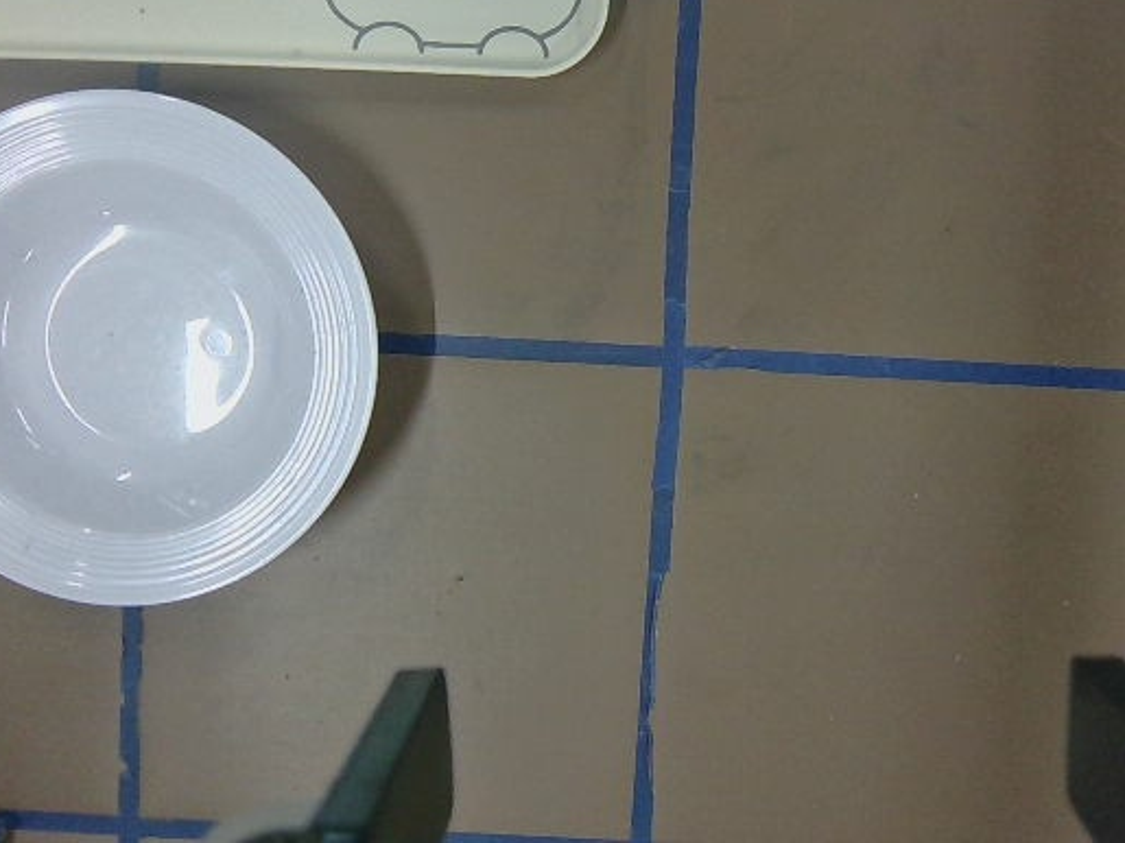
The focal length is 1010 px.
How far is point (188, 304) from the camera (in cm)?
46.0
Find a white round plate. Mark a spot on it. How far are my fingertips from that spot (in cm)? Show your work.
Where the fingertips would meet: pixel (754, 691), depth: about 16.0 cm
White round plate: pixel (175, 324), depth: about 46.1 cm
Forward = object depth - fingertip depth = 46.1 - 16.0 = 30.1 cm
Right of the fingertips: about -24.4 cm
Down from the fingertips: about -5.4 cm
Distance = sqrt(forward^2 + right^2 + down^2) = sqrt(30.1^2 + (-24.4)^2 + (-5.4)^2) = 39.1 cm
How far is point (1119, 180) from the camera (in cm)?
47.1
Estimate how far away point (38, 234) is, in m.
0.448
